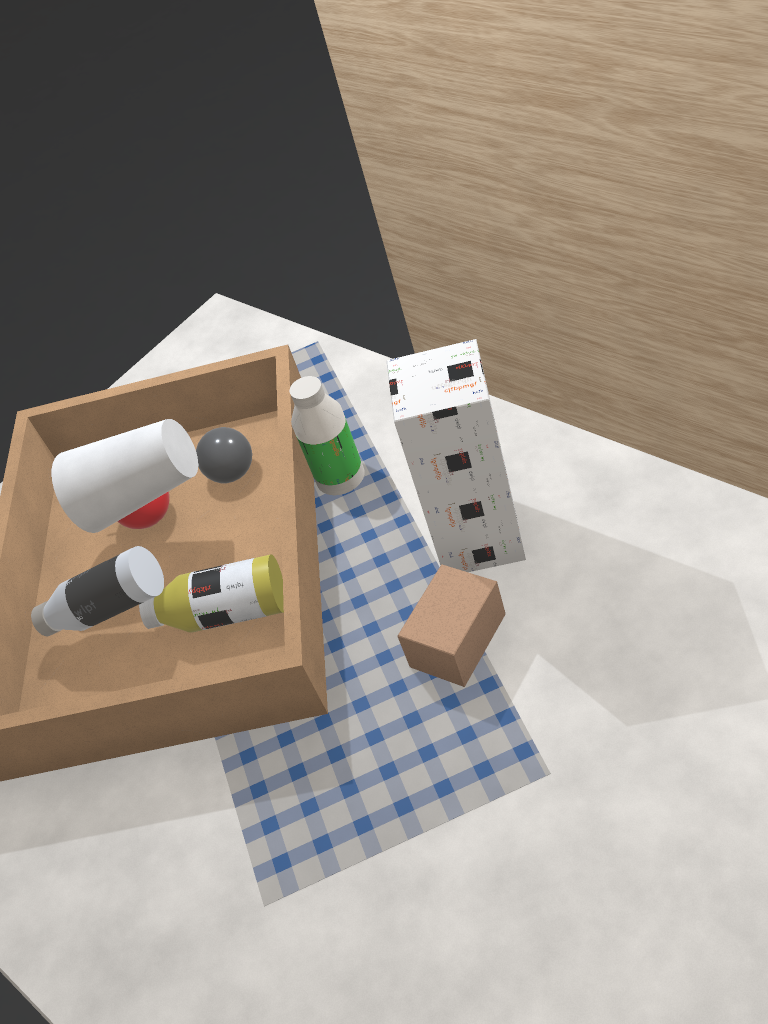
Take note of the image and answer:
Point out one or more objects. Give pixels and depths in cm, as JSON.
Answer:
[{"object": "bottle", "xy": [325, 438], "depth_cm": 103.5}]

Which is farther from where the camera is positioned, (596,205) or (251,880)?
(596,205)

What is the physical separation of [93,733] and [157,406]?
388 mm

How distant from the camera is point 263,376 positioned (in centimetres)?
115.5

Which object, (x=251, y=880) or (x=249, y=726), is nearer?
(x=251, y=880)

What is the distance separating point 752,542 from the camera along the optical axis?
94.1cm

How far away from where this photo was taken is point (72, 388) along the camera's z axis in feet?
8.936

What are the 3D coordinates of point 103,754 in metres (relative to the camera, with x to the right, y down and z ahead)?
(-0.239, 0.206, 0.946)

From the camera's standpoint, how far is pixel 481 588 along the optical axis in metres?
0.915

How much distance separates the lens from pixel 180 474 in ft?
3.268

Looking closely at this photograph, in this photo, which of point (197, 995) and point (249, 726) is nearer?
point (197, 995)

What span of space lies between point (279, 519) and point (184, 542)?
0.321 feet

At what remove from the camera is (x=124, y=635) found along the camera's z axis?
3.396ft

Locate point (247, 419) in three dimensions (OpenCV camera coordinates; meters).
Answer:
(-0.147, -0.099, 1.194)

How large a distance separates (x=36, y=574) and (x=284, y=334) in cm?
39.4

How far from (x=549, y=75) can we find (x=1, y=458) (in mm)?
1819

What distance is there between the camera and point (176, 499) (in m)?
1.138

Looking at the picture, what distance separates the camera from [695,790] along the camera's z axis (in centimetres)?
81.1
